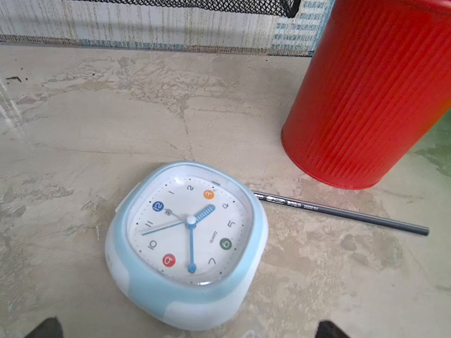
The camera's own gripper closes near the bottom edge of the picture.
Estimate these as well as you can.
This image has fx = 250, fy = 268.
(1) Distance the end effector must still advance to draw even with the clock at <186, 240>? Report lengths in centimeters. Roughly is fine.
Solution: Around 6 cm forward.
